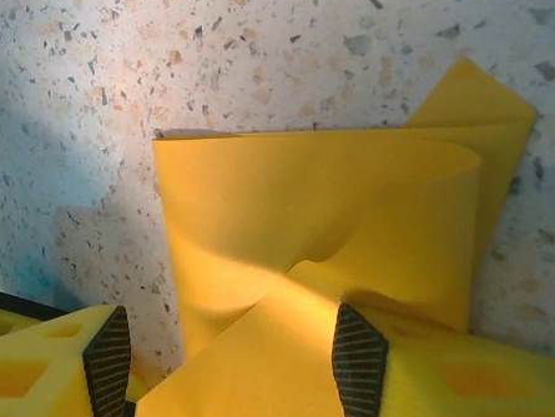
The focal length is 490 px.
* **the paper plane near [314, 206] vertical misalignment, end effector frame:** 23 mm up
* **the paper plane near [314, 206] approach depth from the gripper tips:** 8 mm
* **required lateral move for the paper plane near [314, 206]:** right
